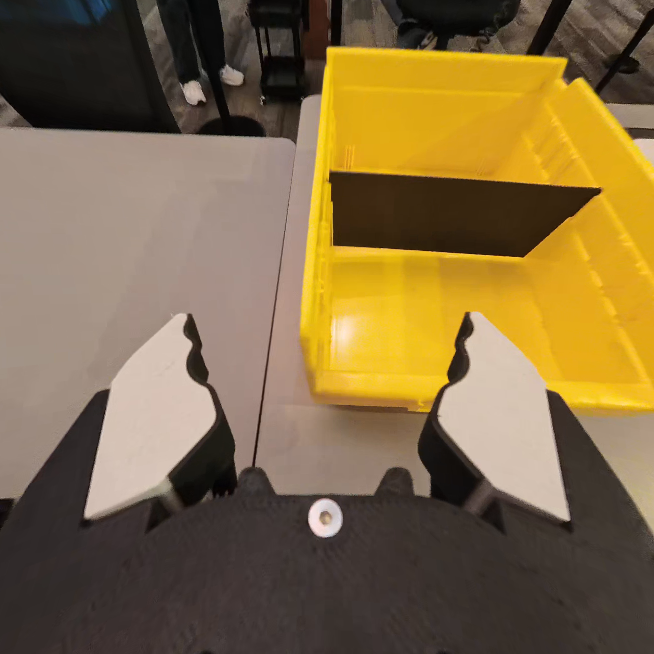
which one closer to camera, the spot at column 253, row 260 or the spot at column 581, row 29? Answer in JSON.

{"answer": "spot at column 253, row 260"}

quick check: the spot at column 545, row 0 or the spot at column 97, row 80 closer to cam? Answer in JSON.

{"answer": "spot at column 97, row 80"}

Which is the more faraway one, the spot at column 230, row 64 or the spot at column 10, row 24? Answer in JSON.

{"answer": "spot at column 230, row 64"}

